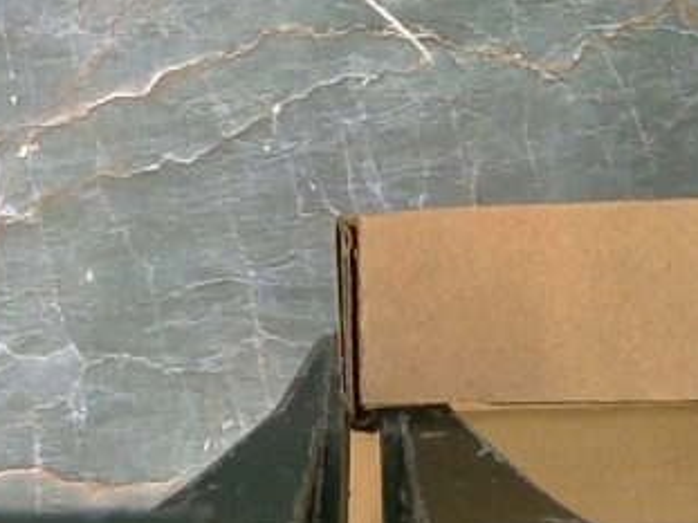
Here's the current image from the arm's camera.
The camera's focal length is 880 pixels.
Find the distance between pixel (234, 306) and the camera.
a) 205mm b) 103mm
a

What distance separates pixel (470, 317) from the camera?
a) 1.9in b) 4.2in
b

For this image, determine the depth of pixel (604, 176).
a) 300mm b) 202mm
b

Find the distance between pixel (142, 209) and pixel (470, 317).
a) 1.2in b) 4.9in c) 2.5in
b

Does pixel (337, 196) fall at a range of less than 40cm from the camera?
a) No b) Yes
b

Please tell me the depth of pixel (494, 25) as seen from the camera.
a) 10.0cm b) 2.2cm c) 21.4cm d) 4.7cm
c

